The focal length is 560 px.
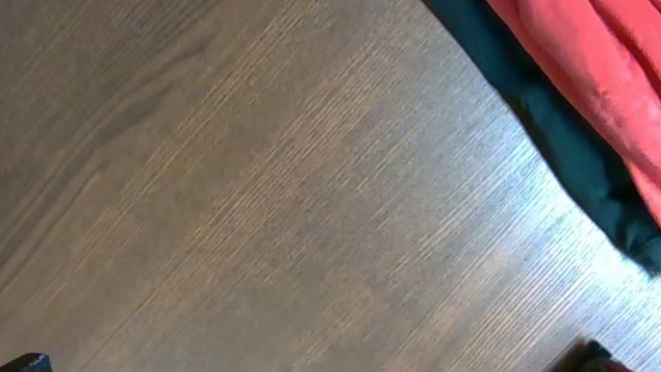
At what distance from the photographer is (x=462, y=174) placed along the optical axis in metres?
0.354

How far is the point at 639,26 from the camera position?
0.314m

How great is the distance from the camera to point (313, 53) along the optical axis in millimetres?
333

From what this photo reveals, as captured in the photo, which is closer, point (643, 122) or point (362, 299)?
point (643, 122)

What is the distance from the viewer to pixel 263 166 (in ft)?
1.126

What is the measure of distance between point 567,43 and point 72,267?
1.052 ft

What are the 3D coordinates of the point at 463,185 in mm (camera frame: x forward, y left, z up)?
(355, -84, 1)

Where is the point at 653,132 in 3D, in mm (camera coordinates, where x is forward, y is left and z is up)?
(322, -185, 31)

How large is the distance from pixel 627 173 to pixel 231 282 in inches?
10.20

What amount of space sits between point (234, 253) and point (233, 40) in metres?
0.132

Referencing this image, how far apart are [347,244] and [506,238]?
0.342 feet

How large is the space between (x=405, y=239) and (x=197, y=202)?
13.5 cm

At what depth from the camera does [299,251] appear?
355mm

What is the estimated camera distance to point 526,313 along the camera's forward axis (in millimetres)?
377

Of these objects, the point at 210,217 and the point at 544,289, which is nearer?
the point at 210,217

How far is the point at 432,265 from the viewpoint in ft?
1.195

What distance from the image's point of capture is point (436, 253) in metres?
0.363

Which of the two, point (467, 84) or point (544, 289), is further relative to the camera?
point (544, 289)

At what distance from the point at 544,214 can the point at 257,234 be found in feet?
0.611

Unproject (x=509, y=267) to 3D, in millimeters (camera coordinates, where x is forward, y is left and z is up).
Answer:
(369, -118, -53)

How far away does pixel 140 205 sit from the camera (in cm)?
34.2
